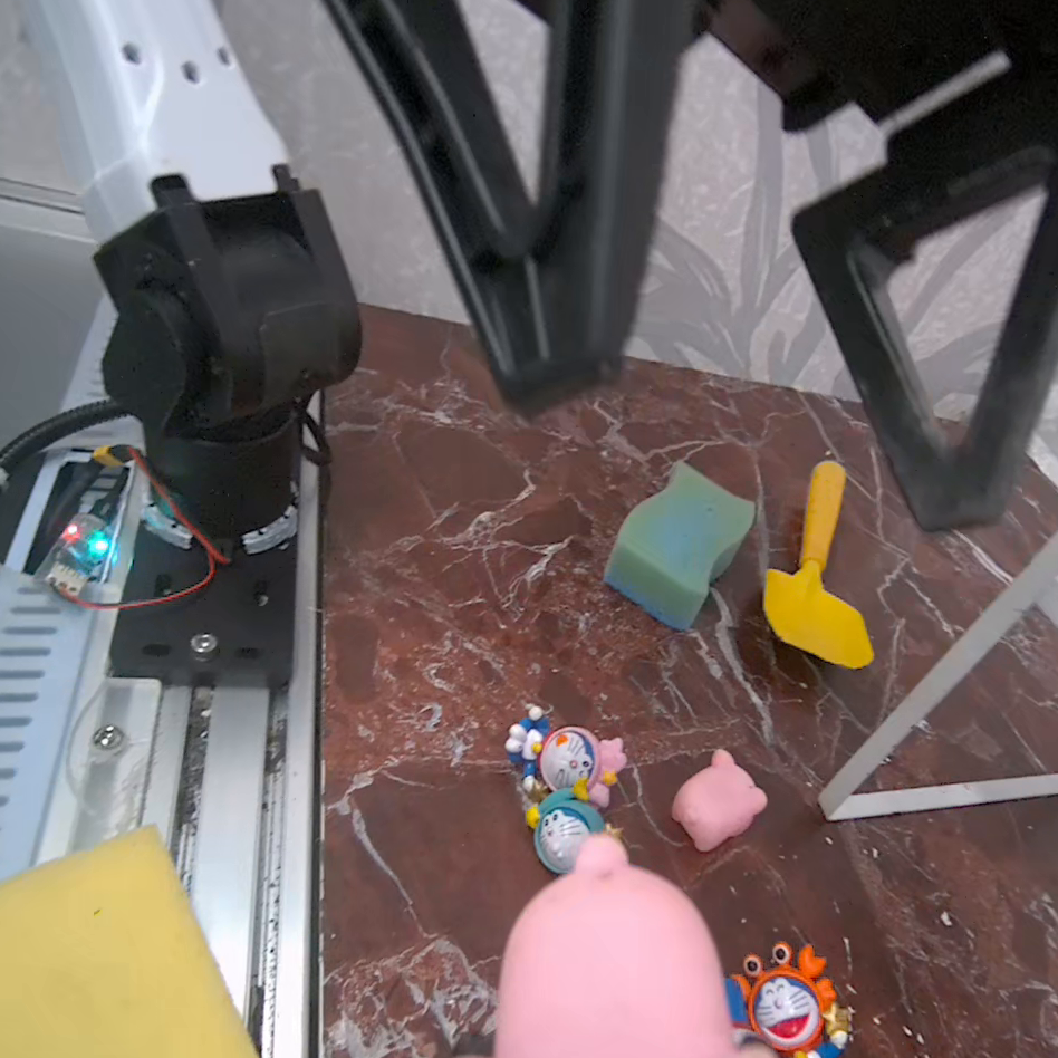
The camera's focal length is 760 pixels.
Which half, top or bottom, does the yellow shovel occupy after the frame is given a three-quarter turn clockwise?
Top

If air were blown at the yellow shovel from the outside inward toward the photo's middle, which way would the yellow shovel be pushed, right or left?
Left

